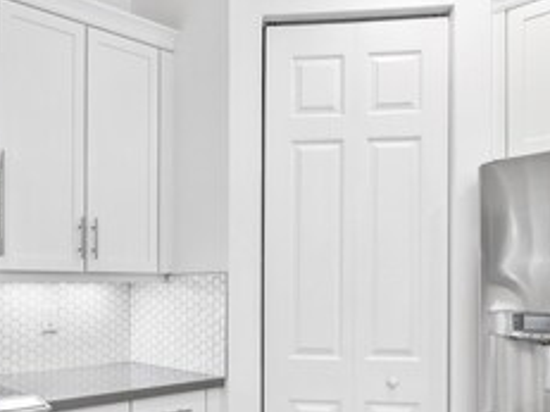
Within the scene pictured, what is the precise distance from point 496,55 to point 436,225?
2.18 ft

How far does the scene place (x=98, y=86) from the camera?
286 cm

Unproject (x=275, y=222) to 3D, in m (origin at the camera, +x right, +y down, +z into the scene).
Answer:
(-0.02, 0.08, 2.94)

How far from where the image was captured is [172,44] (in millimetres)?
3220

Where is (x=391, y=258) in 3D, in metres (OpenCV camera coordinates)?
(0.44, 0.23, 2.91)

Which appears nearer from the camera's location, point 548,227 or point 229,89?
point 548,227

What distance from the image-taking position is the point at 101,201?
2814mm

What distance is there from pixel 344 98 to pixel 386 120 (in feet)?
0.63

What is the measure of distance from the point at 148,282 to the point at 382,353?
1119 millimetres

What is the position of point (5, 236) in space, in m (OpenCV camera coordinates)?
(-1.02, 0.11, 2.42)

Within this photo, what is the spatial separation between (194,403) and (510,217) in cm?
137

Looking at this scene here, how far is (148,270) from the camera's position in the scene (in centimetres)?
298

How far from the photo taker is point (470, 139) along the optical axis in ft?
9.54

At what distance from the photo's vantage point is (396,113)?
9.77 ft

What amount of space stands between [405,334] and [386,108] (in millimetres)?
919

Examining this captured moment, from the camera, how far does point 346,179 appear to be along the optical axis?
2.95 m

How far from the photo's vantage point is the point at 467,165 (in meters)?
2.90

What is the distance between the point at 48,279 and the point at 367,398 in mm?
1388

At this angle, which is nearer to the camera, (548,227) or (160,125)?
(548,227)

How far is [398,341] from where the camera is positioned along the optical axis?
112 inches
